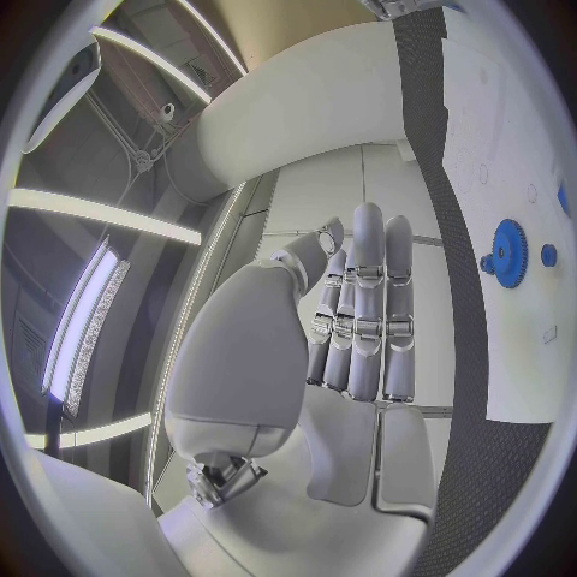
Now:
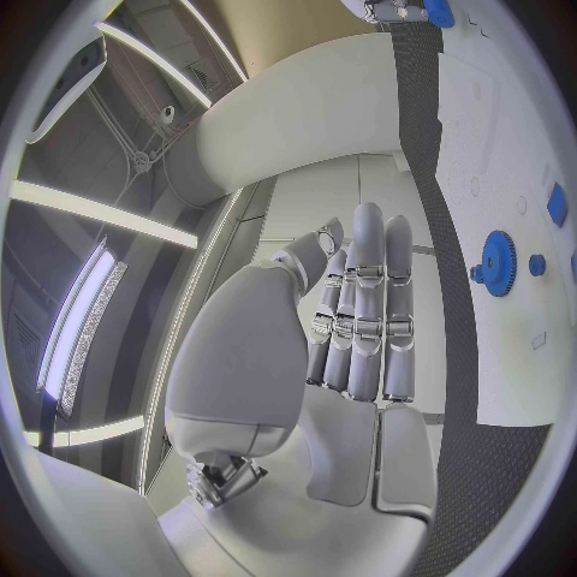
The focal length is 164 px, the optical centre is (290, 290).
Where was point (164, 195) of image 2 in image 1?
[166, 193]
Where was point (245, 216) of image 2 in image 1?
[249, 211]
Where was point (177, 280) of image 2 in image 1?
[181, 277]
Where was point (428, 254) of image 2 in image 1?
[436, 245]
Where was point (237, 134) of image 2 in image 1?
[238, 128]
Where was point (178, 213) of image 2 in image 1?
[181, 210]
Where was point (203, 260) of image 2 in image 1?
[207, 257]
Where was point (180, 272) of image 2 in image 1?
[185, 269]
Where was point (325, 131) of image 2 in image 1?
[327, 122]
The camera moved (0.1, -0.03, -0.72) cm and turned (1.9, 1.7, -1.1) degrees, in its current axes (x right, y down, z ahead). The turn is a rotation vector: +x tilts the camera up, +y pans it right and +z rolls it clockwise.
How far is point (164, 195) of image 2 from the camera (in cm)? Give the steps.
Match in image 1: (166, 193)
Lens distortion: too large to triangulate
Depth by eye: about 148.9 cm
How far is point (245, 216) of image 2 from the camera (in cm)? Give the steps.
Match in image 1: (249, 211)
Lens distortion: too large to triangulate
Depth by eye: about 214.7 cm
